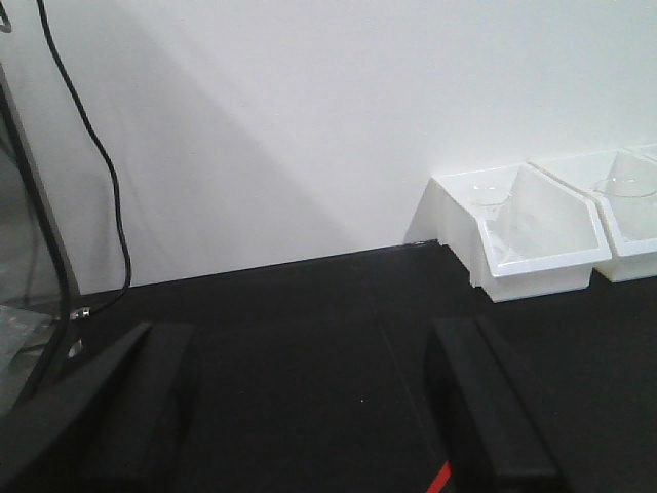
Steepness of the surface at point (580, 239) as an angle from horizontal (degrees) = 73
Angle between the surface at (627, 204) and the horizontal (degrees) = 59
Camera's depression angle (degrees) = 27
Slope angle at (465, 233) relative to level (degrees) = 87
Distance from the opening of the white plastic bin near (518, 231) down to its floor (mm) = 104
